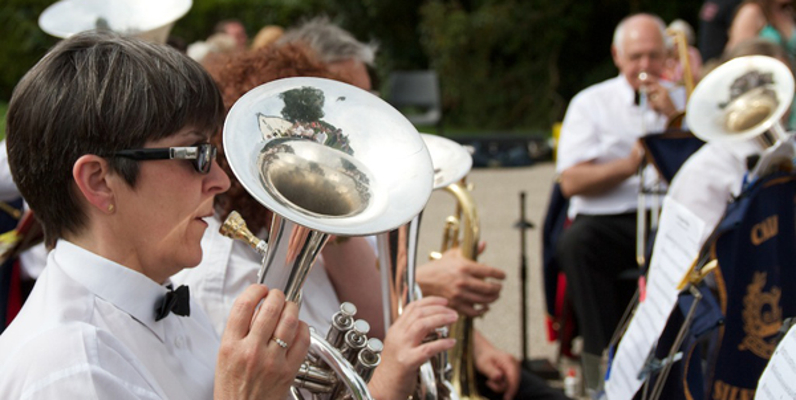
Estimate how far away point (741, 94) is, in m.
2.377
